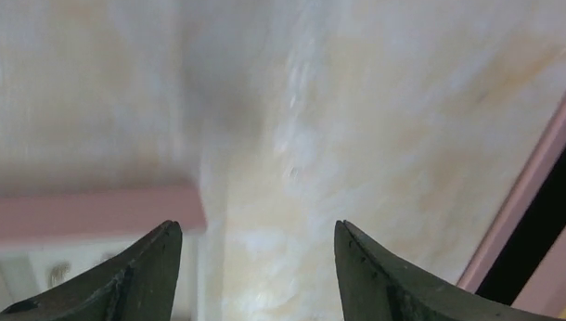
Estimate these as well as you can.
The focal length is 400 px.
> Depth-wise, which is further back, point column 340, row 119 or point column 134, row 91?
Point column 340, row 119.
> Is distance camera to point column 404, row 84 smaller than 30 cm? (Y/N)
Y.
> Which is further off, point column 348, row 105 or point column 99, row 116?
Point column 348, row 105.
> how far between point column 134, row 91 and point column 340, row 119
About 9.0 cm.
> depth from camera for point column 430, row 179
About 21.9 cm.
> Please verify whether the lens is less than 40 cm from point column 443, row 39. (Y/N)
Y.
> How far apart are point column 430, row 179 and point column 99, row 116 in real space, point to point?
About 16.7 cm.
